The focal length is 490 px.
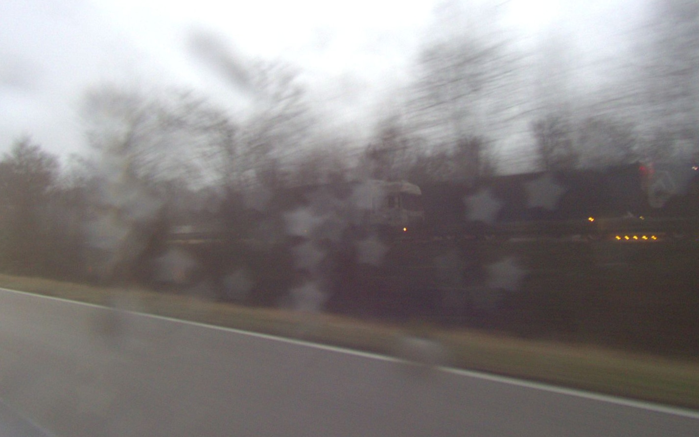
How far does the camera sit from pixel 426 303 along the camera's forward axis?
37.0 feet

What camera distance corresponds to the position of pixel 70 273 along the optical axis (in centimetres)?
2526

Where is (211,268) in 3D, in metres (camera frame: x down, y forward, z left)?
(1.49, 14.89, 4.25)

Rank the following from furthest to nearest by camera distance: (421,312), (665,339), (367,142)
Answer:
(367,142) > (421,312) > (665,339)

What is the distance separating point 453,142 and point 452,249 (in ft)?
8.16

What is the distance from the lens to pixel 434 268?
1150cm

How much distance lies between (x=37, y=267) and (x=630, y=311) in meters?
27.6

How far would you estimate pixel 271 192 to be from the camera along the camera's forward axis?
1577cm

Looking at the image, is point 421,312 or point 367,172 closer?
point 421,312

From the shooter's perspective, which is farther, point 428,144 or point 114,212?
point 114,212

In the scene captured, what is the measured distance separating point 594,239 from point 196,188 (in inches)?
575

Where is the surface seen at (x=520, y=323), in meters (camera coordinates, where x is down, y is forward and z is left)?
(1.92, 9.19, -3.21)

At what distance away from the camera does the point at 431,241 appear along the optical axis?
429 inches

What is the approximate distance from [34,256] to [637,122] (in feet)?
93.4

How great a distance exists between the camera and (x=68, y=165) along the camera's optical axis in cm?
3050

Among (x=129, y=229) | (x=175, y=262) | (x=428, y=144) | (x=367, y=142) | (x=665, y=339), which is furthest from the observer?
(x=129, y=229)

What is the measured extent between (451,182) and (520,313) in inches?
178

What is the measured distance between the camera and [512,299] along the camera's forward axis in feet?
31.1

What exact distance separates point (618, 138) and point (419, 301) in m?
5.54

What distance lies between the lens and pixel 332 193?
12.8m

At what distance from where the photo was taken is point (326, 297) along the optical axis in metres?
12.1

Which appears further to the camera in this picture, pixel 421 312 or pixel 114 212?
pixel 114 212

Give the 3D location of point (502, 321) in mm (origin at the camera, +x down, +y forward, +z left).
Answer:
(1896, 9244, -2895)
